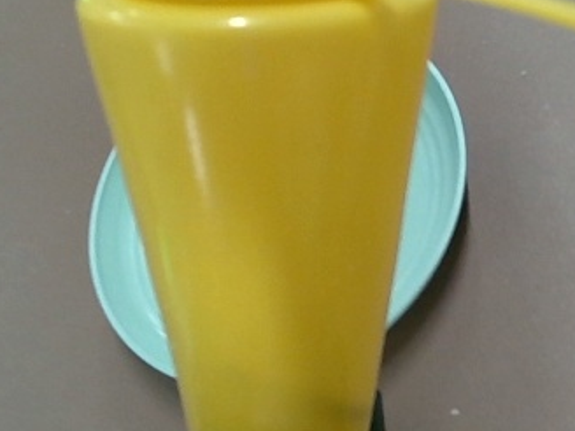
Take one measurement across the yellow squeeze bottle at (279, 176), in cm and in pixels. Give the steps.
True size ≈ 3.8 cm
Endpoints: (136, 212), (410, 144)
Size in the image = sqrt((410 - 136)^2 + (212 - 144)^2) = 282 px
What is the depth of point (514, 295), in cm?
28.9
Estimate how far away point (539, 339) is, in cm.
27.8
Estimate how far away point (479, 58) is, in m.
0.350
